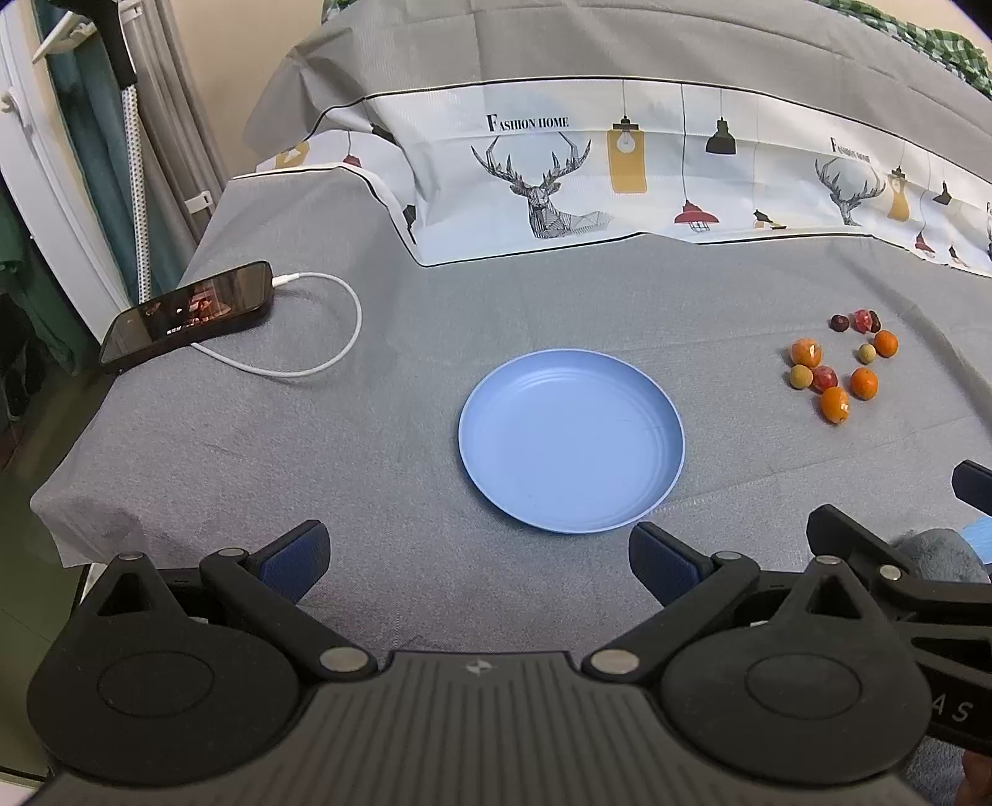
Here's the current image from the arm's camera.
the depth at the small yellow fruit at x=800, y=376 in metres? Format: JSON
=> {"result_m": 0.410}
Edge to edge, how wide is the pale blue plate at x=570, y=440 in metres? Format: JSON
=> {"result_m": 0.195}
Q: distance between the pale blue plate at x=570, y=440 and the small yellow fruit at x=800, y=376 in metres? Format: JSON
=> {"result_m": 0.273}
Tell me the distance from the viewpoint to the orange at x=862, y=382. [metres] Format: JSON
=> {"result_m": 0.388}
